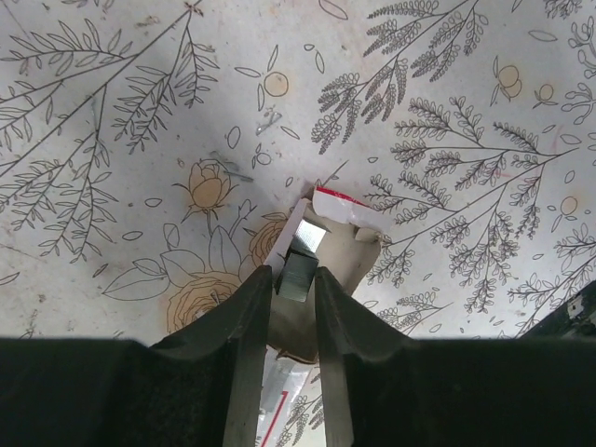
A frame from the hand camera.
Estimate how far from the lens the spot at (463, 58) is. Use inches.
It's about 5.8 inches away.
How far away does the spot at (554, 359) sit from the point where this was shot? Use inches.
1.3 inches.
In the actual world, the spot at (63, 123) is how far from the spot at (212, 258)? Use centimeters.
My estimate is 7.2 centimeters.
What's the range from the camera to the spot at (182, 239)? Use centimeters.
It's 14.3 centimeters away.
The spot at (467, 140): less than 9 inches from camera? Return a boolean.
true
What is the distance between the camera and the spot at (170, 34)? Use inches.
About 5.0 inches.
